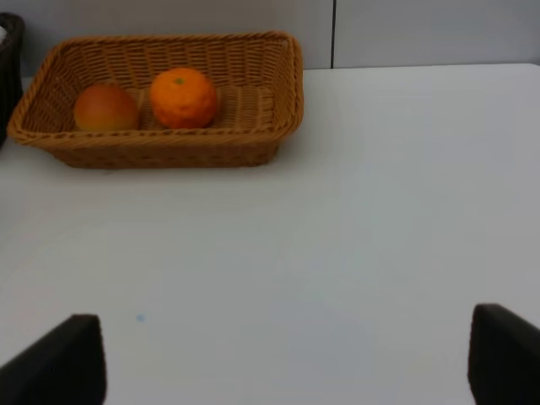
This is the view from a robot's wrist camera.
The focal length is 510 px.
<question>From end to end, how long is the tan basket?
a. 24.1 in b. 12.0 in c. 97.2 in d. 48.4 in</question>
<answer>b</answer>
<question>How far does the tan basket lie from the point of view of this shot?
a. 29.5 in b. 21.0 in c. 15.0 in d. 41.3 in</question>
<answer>b</answer>
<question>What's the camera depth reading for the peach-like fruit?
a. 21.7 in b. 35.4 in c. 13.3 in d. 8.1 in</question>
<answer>a</answer>
